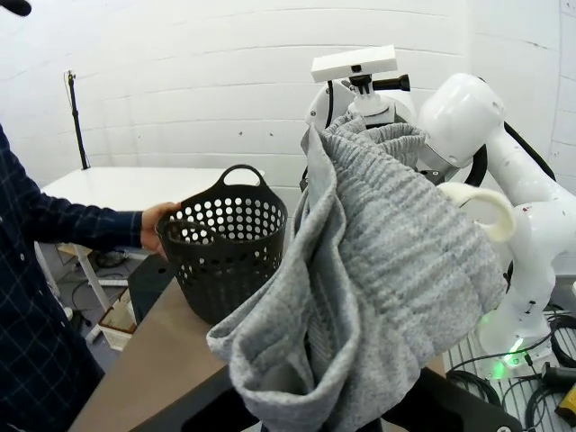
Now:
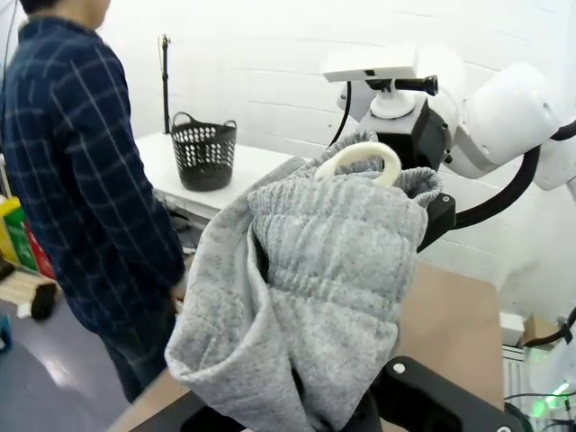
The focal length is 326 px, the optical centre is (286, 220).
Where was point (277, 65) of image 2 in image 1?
[181, 82]
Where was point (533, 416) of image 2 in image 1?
[493, 378]
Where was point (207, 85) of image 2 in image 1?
[118, 115]
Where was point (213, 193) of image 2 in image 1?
hidden
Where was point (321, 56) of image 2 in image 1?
[221, 66]
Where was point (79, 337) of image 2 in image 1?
hidden
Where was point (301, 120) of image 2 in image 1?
[211, 132]
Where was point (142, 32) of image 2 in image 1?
[52, 73]
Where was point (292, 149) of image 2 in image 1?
[209, 163]
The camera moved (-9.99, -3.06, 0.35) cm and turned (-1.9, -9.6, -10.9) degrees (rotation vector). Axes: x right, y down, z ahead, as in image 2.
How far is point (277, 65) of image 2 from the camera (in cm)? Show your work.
Match in image 1: (181, 82)
Lens distortion: too large to triangulate
Depth ≈ 164.5 cm
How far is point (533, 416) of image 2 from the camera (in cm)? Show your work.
Match in image 1: (493, 378)
Lens distortion: too large to triangulate
Depth ≈ 50.9 cm
